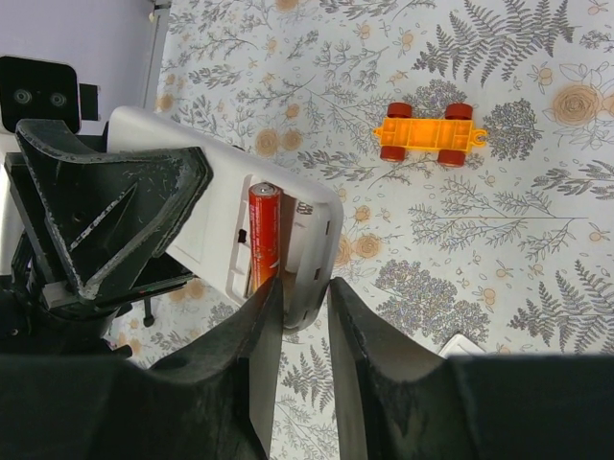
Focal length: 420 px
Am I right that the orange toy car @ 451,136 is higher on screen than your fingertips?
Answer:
Yes
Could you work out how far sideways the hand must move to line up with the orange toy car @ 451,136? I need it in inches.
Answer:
5.9 inches right
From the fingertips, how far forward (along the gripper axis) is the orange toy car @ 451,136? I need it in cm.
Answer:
Around 27.0 centimeters
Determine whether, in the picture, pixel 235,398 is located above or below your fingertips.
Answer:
Below
